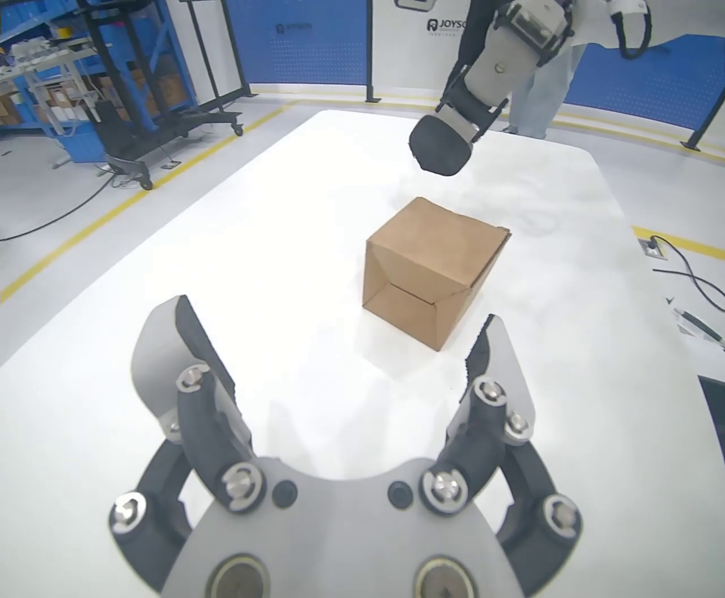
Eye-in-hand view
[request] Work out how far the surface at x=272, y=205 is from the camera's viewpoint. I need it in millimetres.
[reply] 380 millimetres
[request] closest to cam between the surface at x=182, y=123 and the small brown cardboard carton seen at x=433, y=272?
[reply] The small brown cardboard carton seen at x=433, y=272
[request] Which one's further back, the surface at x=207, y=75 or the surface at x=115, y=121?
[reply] The surface at x=207, y=75
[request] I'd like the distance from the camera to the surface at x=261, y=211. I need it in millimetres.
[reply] 370 millimetres
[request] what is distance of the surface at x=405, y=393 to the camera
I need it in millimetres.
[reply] 209 millimetres
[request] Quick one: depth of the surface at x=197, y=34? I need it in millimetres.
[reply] 2195 millimetres
